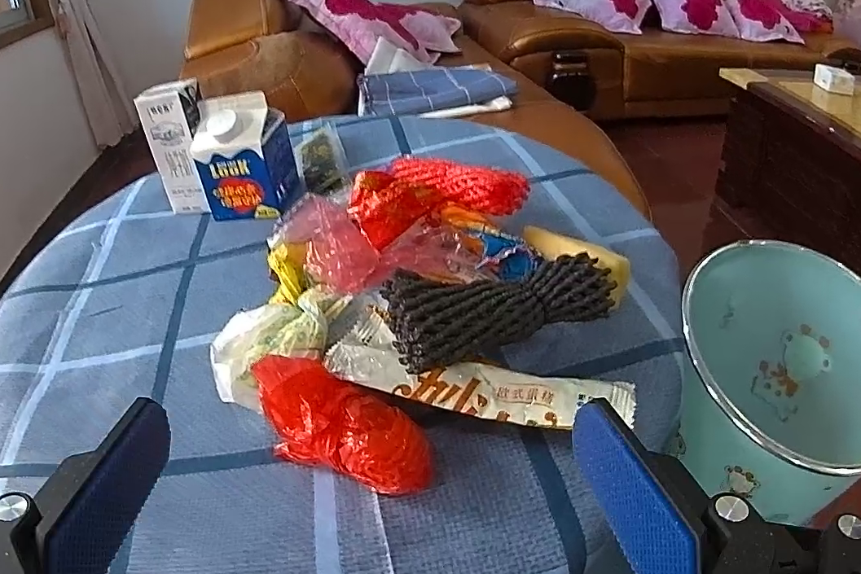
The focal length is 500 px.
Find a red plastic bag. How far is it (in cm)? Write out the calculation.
Position in the image: (349, 428)
Edges: (262, 396), (432, 457)
Span in pixels = √((432 - 262)² + (457 - 396)²) = 181 px
Actual span ≈ 8.0 cm
Depth = focal length × actual span / span in pixels = 500 × 8.0 / 181 = 22.1 cm
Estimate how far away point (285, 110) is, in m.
1.201
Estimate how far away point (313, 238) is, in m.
0.253
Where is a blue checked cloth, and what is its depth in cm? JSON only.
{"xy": [125, 298], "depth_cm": 39.0}
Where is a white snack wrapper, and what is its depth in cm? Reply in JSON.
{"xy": [500, 392], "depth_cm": 21.9}
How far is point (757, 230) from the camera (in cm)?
123.0
